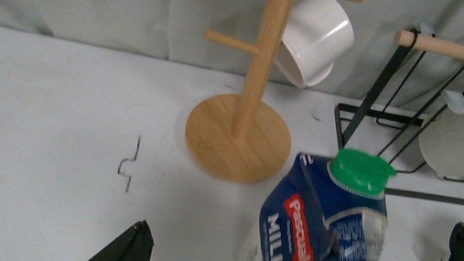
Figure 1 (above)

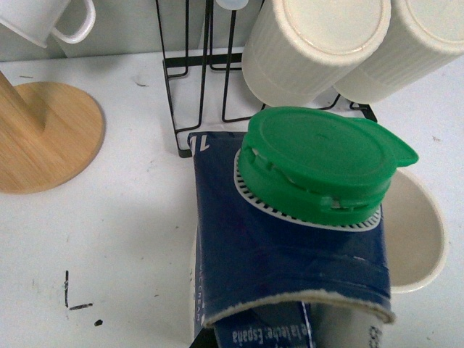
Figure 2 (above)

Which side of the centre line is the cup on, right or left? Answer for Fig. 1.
Right.
